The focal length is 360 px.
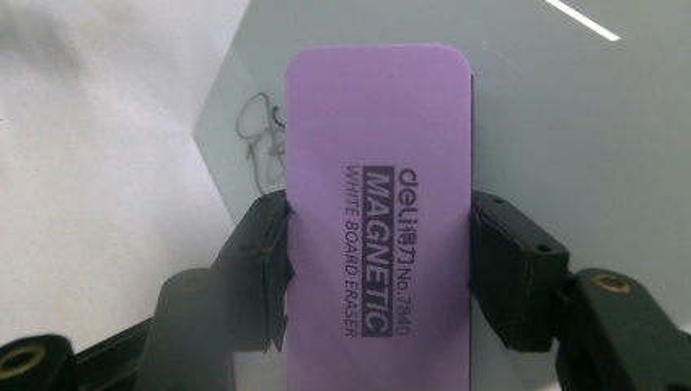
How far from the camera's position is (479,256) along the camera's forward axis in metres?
0.078

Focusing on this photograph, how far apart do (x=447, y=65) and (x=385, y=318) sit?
60 millimetres

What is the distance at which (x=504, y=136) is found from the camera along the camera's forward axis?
0.108 metres

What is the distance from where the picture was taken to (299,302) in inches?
3.27

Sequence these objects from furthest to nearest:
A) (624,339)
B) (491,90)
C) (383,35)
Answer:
1. (383,35)
2. (491,90)
3. (624,339)

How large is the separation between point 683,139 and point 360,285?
8.2 cm

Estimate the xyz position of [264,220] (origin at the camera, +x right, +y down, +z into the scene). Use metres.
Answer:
(-0.018, 0.006, 0.079)

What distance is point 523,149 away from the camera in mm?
105

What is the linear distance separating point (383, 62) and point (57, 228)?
0.623 ft

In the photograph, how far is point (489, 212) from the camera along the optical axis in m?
0.078

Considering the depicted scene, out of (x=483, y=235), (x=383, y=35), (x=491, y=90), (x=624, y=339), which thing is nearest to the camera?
(x=624, y=339)

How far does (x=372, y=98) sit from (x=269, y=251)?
0.043 meters

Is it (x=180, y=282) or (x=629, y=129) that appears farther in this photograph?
(x=629, y=129)

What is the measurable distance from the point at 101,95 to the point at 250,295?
9.65 inches

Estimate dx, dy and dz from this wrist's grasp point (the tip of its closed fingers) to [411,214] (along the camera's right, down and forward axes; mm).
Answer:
(6, -2, -32)

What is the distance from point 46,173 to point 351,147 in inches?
8.01

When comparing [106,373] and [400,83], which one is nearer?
[106,373]

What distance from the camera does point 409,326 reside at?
0.080 meters

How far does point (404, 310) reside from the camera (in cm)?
8.0

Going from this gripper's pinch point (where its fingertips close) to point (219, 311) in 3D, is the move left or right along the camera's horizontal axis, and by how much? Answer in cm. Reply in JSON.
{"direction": "left", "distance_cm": 2.9}

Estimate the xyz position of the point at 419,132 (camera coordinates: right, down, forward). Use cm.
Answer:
(1.7, -1.4, 8.2)

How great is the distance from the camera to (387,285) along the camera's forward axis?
0.080 meters

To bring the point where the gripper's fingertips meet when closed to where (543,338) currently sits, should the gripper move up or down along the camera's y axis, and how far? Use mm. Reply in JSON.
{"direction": "down", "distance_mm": 21}

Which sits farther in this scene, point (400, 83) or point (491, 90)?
point (491, 90)

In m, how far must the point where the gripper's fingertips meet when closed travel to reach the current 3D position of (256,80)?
0.116

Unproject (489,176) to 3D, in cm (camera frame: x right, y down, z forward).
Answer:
(4.5, -0.6, 10.9)

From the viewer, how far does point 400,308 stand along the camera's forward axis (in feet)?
0.262
